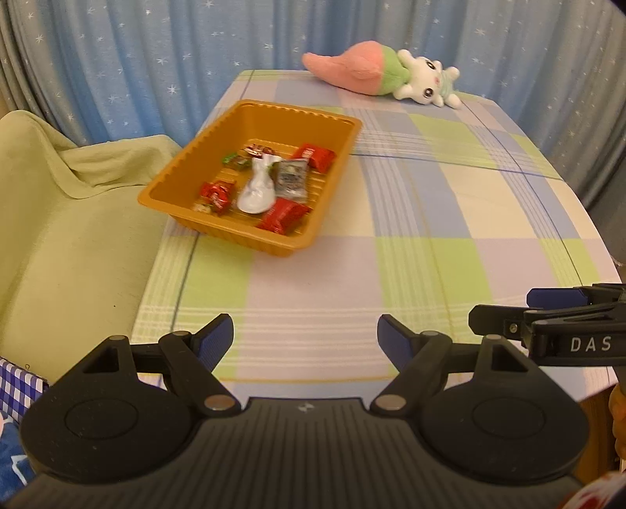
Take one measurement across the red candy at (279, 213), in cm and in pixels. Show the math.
True size ≈ 3.5 cm
Edges: (271, 207), (294, 225)
Size in the image = sqrt((294 - 271)^2 + (225 - 207)^2) = 29 px
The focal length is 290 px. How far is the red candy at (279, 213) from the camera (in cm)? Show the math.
Depth = focal length * true size / size in the image = 290 * 3.5 / 29 = 35.0 cm
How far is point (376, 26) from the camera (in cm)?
62.3
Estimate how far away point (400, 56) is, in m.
0.55
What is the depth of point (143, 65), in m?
0.72
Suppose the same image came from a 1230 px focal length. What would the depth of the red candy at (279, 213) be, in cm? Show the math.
Depth = focal length * true size / size in the image = 1230 * 3.5 / 29 = 148.4 cm
